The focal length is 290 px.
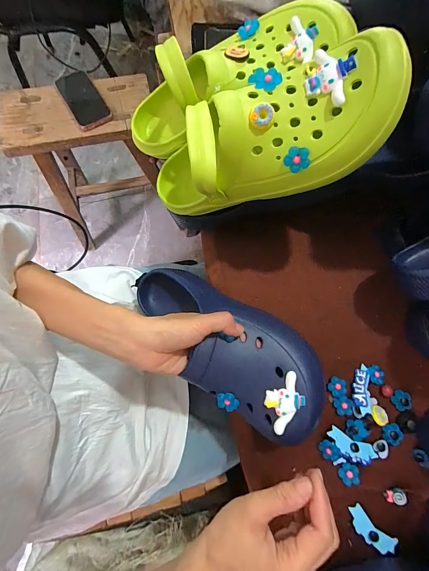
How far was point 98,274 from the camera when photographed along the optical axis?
1.616 ft

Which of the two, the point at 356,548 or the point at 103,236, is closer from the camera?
the point at 356,548

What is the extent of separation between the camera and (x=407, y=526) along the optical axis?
14.67 inches

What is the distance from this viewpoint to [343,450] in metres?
0.372

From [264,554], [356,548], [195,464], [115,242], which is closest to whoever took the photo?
[264,554]

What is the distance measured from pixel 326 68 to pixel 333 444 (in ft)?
1.363

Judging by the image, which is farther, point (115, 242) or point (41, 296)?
point (115, 242)

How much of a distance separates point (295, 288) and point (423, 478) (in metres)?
0.289

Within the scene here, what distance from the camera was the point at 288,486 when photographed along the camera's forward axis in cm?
27.1

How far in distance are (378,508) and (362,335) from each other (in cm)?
21.0

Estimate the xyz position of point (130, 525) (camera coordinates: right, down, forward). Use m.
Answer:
(-0.148, 0.420, 0.543)

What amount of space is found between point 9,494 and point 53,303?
17.5 centimetres

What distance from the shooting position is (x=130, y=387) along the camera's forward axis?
437 millimetres

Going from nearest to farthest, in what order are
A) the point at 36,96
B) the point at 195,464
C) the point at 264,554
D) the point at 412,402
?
the point at 264,554, the point at 412,402, the point at 195,464, the point at 36,96

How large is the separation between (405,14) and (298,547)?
50.1cm

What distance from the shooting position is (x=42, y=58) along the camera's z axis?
1.338 meters

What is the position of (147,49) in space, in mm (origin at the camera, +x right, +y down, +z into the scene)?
(-342, -1212, 1368)

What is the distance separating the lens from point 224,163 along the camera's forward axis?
11.15 inches

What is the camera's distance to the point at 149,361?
11.53 inches

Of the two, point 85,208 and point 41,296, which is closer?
point 41,296

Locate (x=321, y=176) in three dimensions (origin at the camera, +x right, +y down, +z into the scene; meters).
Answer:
(0.107, -0.109, 0.275)

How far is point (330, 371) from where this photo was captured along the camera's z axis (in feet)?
1.328

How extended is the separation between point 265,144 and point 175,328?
200 millimetres
